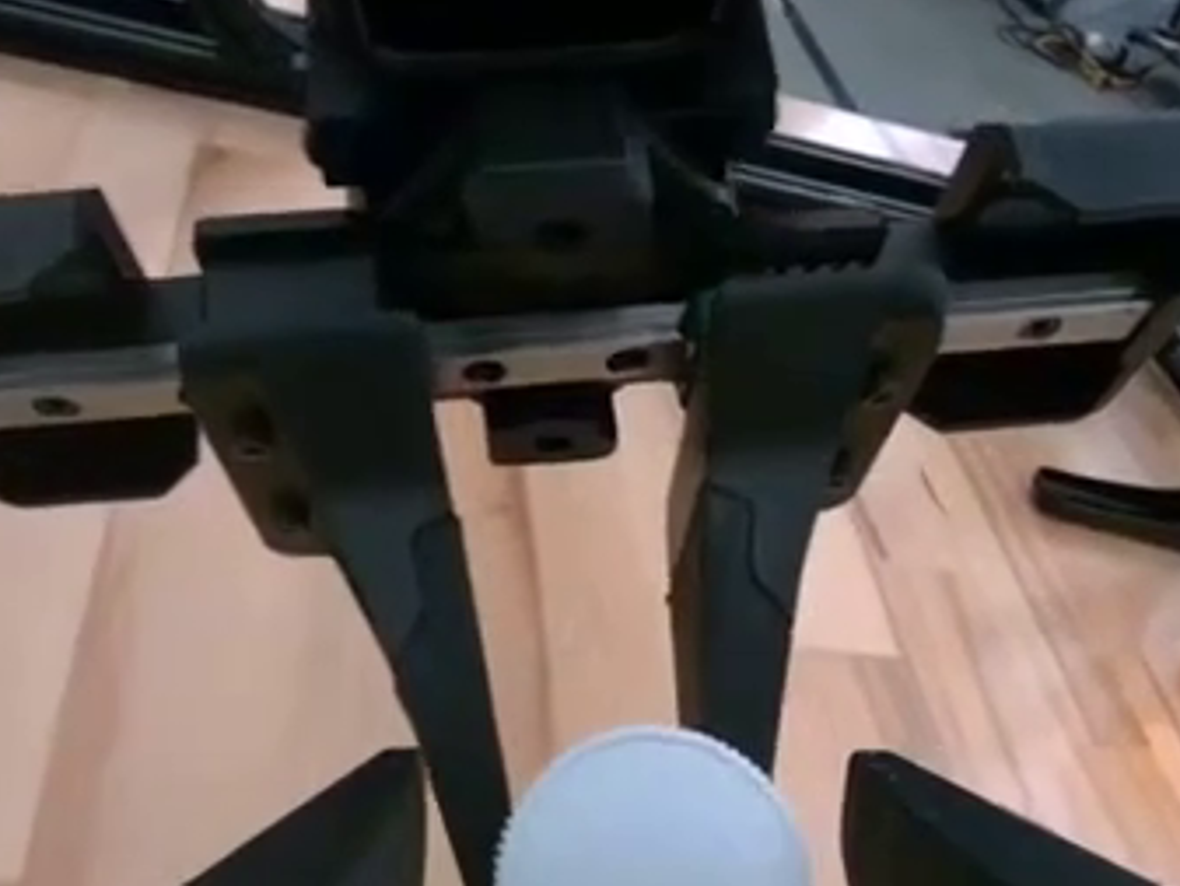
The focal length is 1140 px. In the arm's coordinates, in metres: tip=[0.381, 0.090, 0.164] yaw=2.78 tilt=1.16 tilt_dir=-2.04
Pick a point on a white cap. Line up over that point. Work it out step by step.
White cap: pixel (649, 880)
Going straight down, the gripper lands at: (658, 792)
Offset right in the image ≈ -0.004 m
Offset up in the image ≈ -0.013 m
Image right, in the arm's axes = (cos(yaw), sin(yaw)) = (cos(2.78), sin(2.78)) = (-0.935, 0.354)
Image up, in the arm's axes = (-sin(yaw), cos(yaw)) = (-0.354, -0.935)
Move = offset right × image right + offset up × image up = -0.004 × (-0.935, 0.354) + (-0.013) × (-0.354, -0.935) = (0.008, 0.011) m
New position = tip + move = (0.381, 0.090) + (0.008, 0.011) = (0.389, 0.101) m
Distance to move = √(0.008² + 0.011²) = 0.014 m
Lined up before moving (within 0.02 m)? 0.014 < 0.02, so yes
